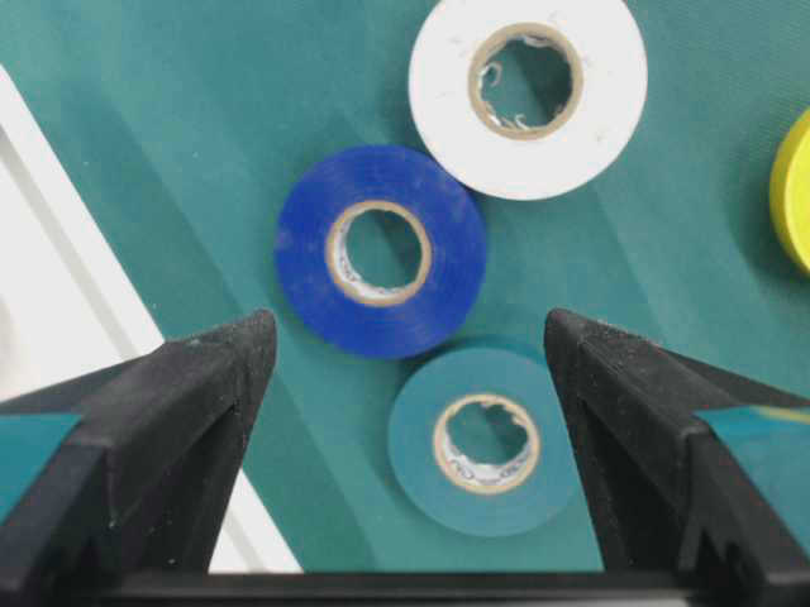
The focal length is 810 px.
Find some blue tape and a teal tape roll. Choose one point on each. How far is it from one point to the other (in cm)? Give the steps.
Blue tape: at (400, 176), depth ≈ 27.3 cm
Teal tape roll: at (487, 500), depth ≈ 29.1 cm
Gap in the image plane ≈ 11.9 cm
Depth gap = 29.1 − 27.3 = 1.8 cm
Straight-line distance = √(gap in the image plane² + depth gap²) = √(11.9² + 1.8²) = 12.0 cm
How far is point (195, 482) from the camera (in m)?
0.13
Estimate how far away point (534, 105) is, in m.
0.28
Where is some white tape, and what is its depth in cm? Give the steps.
Position in the image: (504, 161)
Edge pixels: (410, 99), (644, 99)
Size in the image = 644 − 410 = 234 px
Actual size ≈ 7.5 cm
Distance from the camera = focal length × actual size / size in the image = 810 × 7.5 / 234 = 26.0 cm
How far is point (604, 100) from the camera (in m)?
0.26
